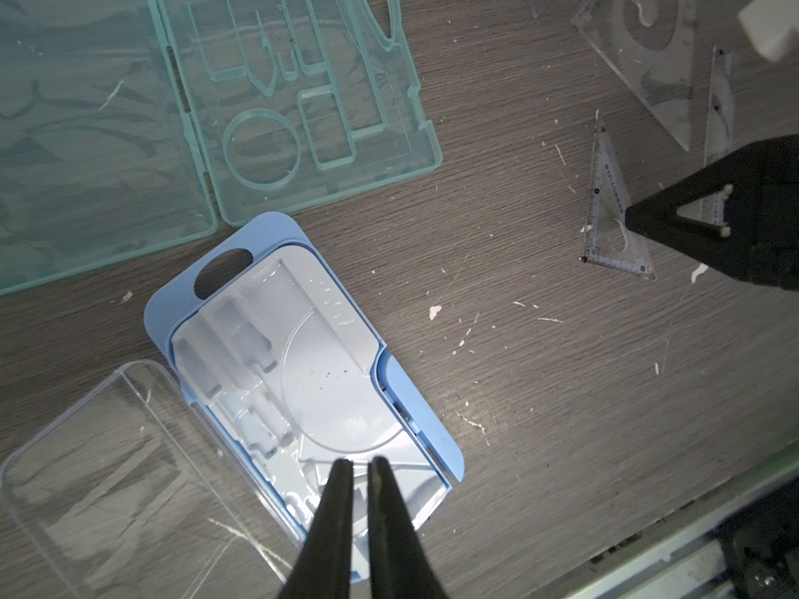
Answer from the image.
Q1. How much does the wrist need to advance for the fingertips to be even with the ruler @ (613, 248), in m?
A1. about 0.184 m

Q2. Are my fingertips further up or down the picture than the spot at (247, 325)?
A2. down

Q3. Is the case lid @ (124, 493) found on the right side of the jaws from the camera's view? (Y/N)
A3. N

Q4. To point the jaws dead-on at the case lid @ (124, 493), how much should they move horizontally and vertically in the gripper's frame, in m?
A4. left: 0.129 m; down: 0.095 m

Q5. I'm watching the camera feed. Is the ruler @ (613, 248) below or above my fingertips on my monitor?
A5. above

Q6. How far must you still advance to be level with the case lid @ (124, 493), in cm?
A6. about 5.9 cm

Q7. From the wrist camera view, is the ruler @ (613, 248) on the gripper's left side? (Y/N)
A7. N

